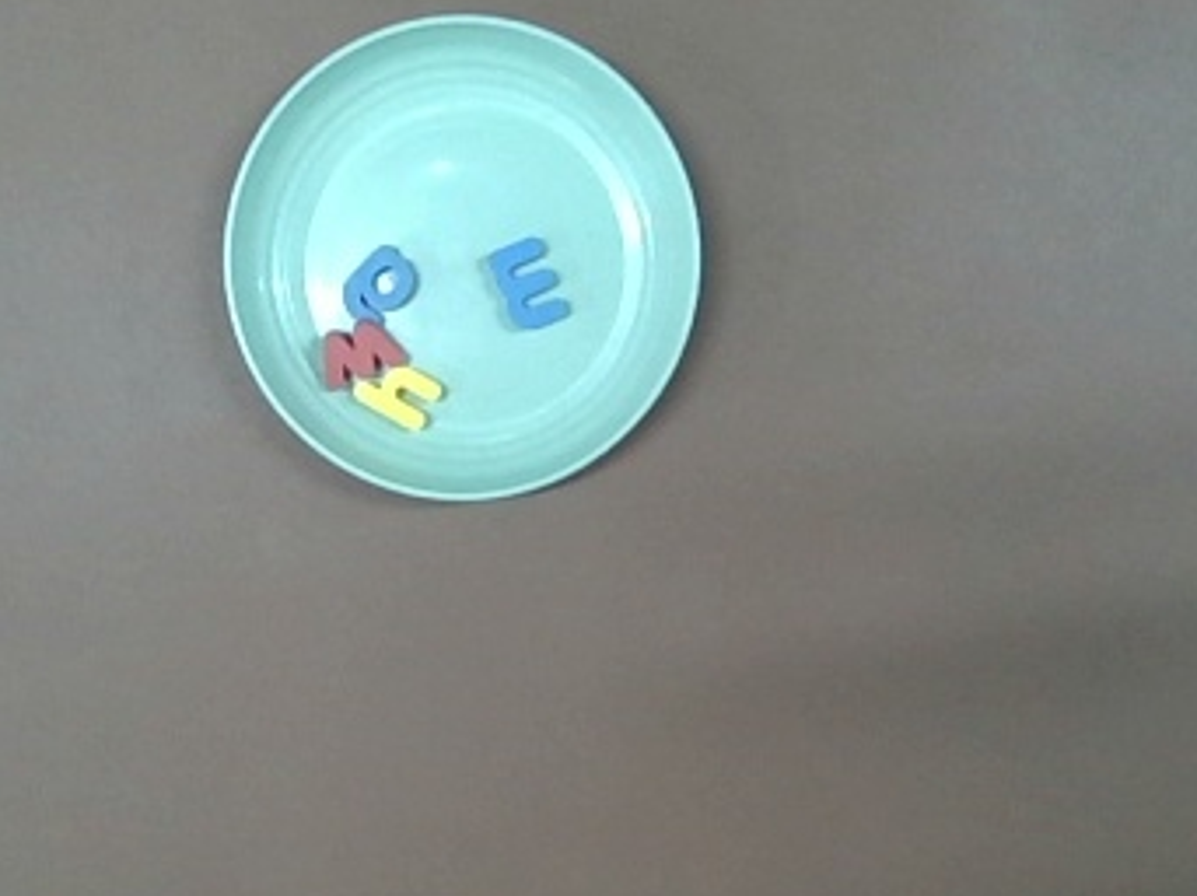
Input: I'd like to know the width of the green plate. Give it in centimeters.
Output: 19.6
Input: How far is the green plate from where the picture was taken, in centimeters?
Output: 57.9
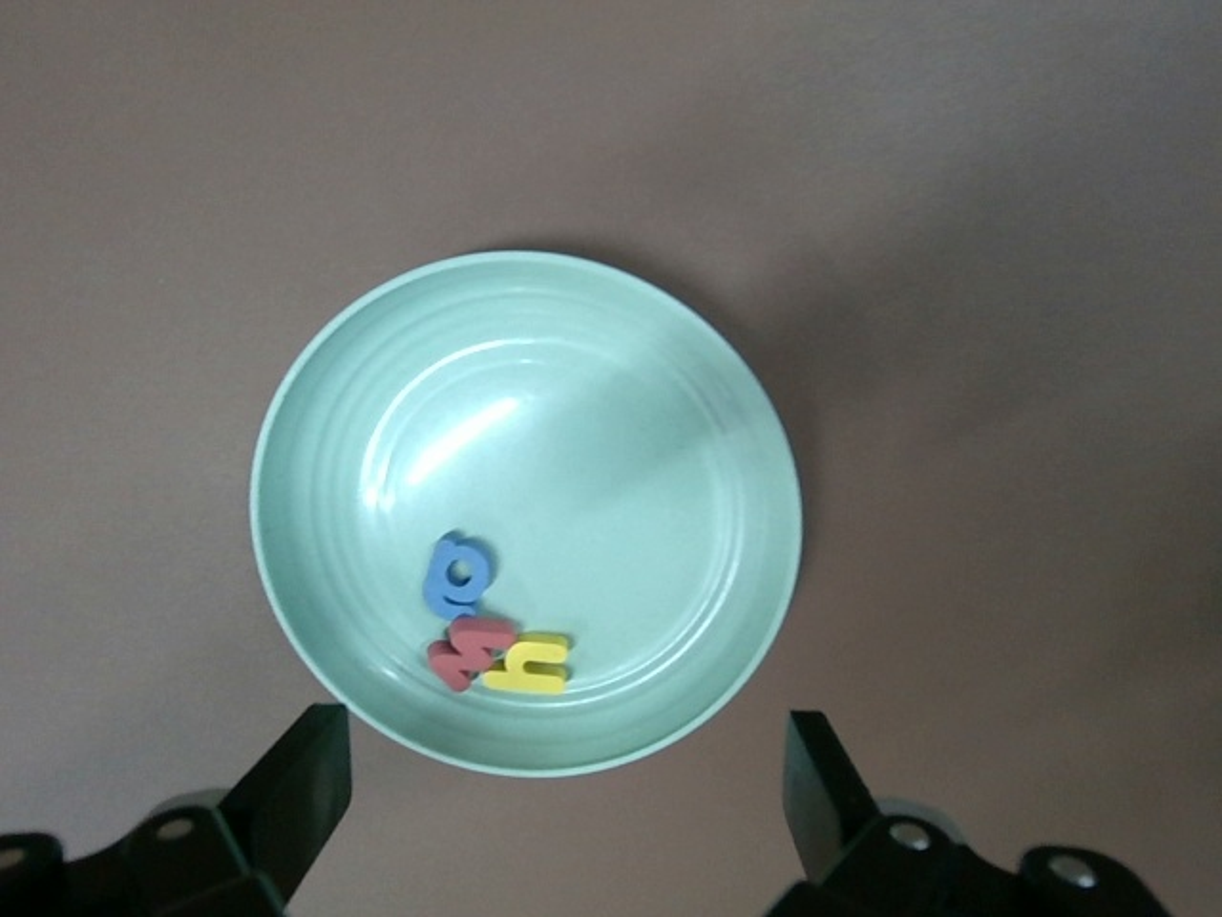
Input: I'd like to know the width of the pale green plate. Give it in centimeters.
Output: 19.6
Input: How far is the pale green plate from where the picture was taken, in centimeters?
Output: 27.6
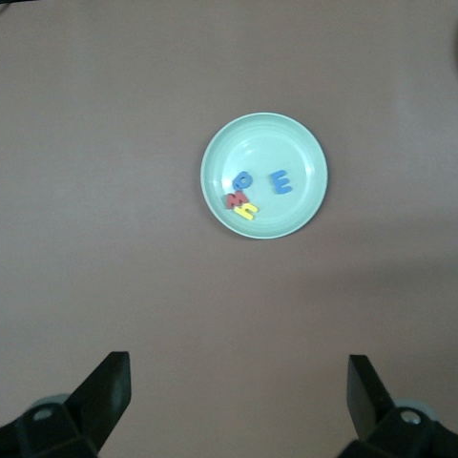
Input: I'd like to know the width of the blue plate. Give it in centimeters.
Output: 19.9
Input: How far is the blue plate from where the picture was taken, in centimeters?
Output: 60.5
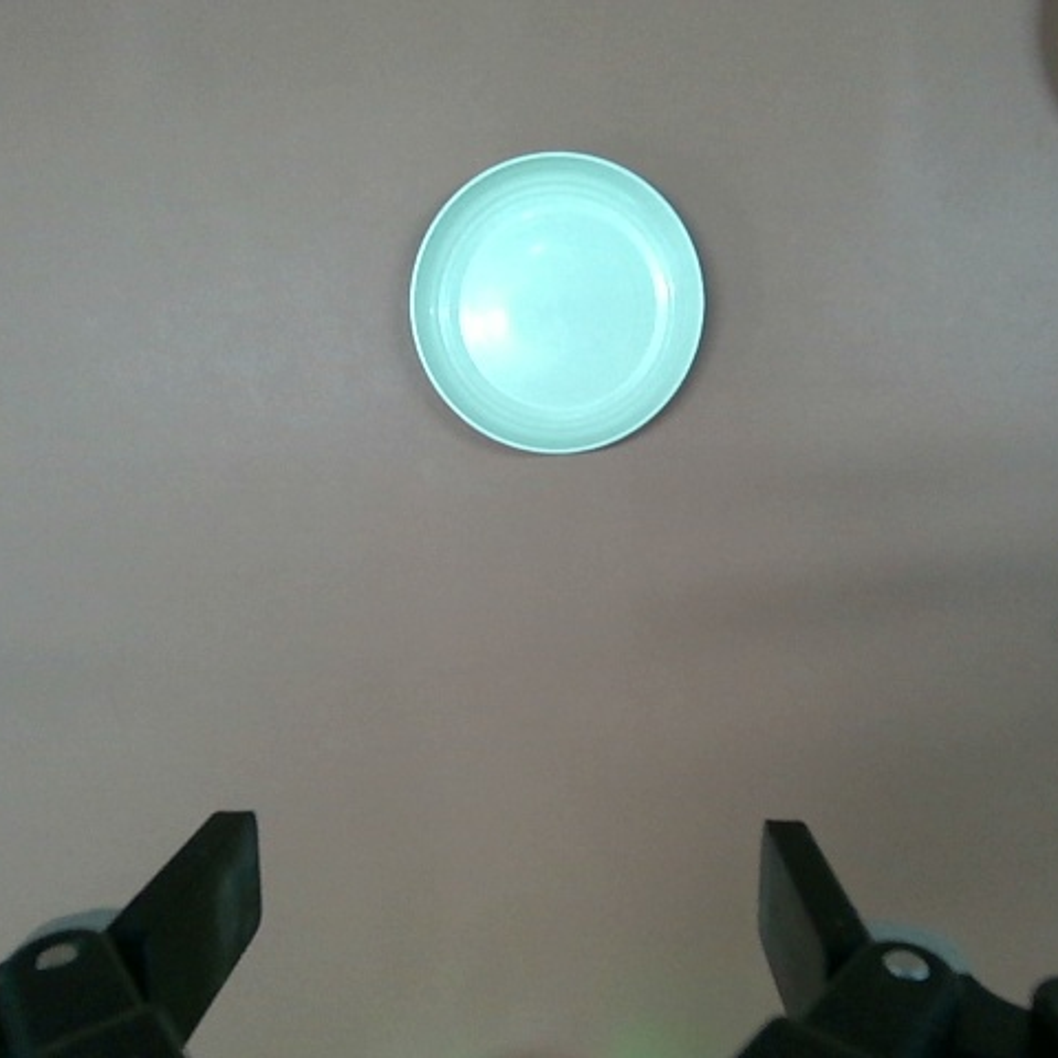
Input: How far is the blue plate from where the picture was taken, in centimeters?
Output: 59.5
